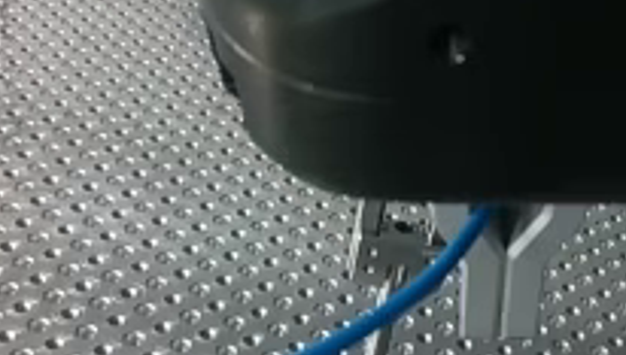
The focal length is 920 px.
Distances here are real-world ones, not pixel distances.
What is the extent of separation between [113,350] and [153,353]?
16mm

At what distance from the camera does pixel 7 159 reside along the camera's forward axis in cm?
52.2

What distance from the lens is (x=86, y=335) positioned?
0.418m

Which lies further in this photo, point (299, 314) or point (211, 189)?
point (211, 189)

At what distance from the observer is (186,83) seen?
625 mm

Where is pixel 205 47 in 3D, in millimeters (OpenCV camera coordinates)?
(-74, -91, 677)

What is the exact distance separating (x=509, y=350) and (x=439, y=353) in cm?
3.6

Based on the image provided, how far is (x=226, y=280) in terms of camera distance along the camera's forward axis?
1.508 ft

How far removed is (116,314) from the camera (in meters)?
0.428

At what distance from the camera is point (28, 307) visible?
0.428 metres

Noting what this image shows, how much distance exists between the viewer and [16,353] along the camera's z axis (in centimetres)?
40.3

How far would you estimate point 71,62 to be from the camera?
24.70 inches

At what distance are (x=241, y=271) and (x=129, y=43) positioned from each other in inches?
9.98

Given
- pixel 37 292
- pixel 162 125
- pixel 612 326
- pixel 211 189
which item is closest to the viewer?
pixel 37 292

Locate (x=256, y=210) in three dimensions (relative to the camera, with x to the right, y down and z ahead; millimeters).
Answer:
(-30, 18, 511)

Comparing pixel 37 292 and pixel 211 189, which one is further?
pixel 211 189

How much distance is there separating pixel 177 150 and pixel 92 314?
5.93 inches

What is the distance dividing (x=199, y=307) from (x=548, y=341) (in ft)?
0.561

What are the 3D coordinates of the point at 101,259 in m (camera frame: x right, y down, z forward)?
(-0.101, 0.040, 0.462)

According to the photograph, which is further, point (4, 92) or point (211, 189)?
point (4, 92)

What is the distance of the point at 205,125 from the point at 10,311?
19.6 cm

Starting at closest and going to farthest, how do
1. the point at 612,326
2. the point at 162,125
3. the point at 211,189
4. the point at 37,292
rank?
the point at 37,292 → the point at 612,326 → the point at 211,189 → the point at 162,125

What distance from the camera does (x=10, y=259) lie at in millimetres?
451
